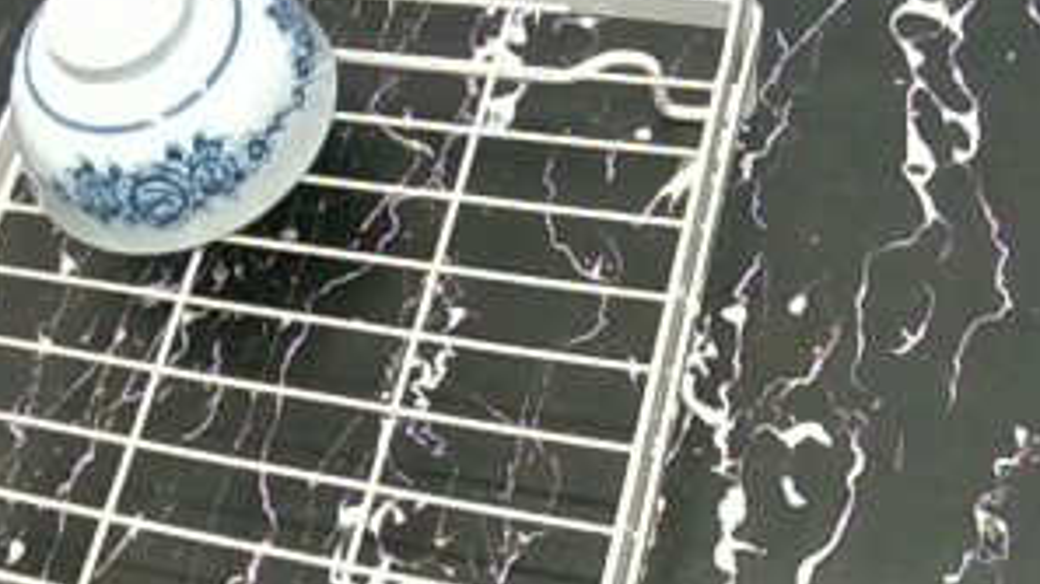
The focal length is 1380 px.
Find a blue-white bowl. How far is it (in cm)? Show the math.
Pixel: (173, 75)
Opposite edges: (12, 97), (334, 97)
Apparent size = 334 - 12 = 322 px
Actual size ≈ 10.6 cm
Distance = focal length × actual size / apparent size = 1380 × 10.6 / 322 = 45.4 cm
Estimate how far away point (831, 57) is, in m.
0.498
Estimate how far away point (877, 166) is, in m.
0.478
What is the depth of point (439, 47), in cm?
53.6
